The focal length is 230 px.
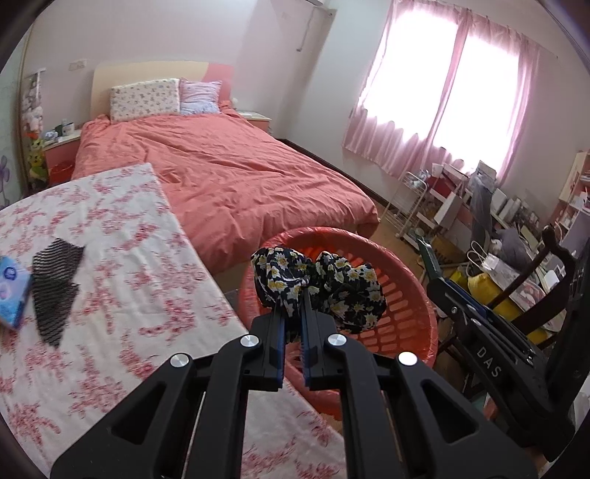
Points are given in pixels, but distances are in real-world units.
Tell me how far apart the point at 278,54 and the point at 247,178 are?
2376 millimetres

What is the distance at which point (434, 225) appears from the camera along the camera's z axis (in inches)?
65.42

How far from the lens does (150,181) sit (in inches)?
13.16

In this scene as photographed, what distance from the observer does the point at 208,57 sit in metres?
1.694

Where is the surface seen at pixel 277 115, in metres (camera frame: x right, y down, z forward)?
(-0.231, -1.747, 2.828)

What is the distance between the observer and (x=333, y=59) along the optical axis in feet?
7.339

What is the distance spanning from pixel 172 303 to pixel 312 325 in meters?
0.164

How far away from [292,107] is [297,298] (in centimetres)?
339.7

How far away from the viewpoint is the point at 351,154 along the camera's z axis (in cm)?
255.4

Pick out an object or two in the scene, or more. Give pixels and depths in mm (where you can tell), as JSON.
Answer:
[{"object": "coral bed", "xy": [221, 177], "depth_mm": 937}, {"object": "orange basket", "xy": [406, 313], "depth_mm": 333}, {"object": "blue tissue pack", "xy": [11, 287]}, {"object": "dark floral scrunchie", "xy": [320, 283], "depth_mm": 124}, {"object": "floral-covered table", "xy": [110, 295], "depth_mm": 169}]

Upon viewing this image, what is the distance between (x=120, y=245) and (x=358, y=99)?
267.4 cm

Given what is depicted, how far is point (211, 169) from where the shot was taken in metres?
0.978

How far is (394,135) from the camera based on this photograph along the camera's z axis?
2.048m

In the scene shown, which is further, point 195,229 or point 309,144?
point 309,144

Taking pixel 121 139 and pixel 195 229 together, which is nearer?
pixel 195 229

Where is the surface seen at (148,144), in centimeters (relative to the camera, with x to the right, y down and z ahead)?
(-87.4, -57.4, 107.7)

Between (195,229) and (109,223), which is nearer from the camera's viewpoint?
(109,223)

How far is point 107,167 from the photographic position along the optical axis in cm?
78.4
